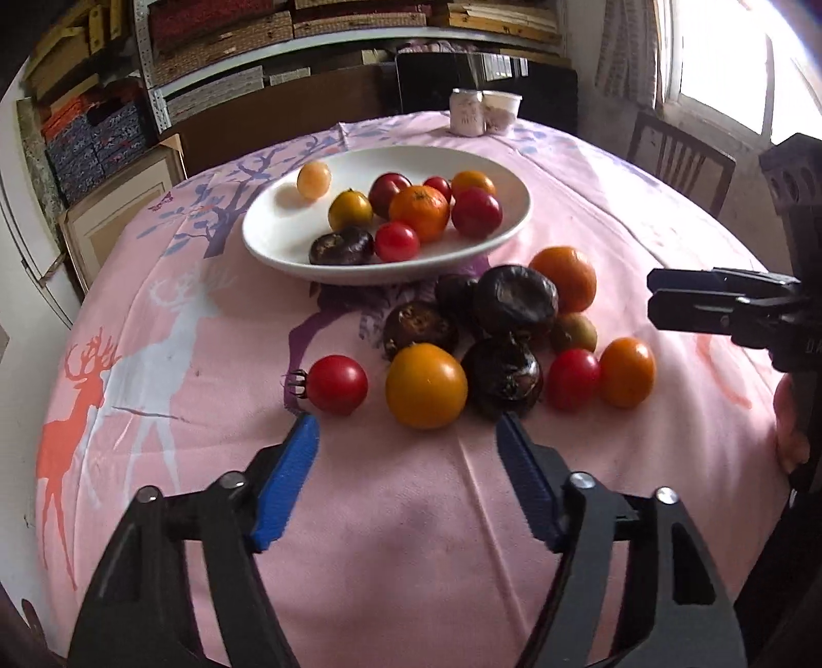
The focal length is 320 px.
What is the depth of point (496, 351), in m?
0.143
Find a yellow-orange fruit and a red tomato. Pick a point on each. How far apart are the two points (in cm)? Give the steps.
Yellow-orange fruit: pixel (426, 386), depth ≈ 13.0 cm
Red tomato: pixel (337, 383), depth ≈ 14.2 cm
Gap across the image ≈ 4.0 cm
Depth gap = 14.2 - 13.0 = 1.2 cm
Straight-line distance = sqrt(gap across the image^2 + depth gap^2) = sqrt(4.0^2 + 1.2^2) = 4.2 cm
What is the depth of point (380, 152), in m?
0.333
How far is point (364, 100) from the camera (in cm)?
95.6
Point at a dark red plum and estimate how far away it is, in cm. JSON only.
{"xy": [477, 211], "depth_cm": 20.9}
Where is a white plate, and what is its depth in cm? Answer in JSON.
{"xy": [276, 240], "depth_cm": 24.4}
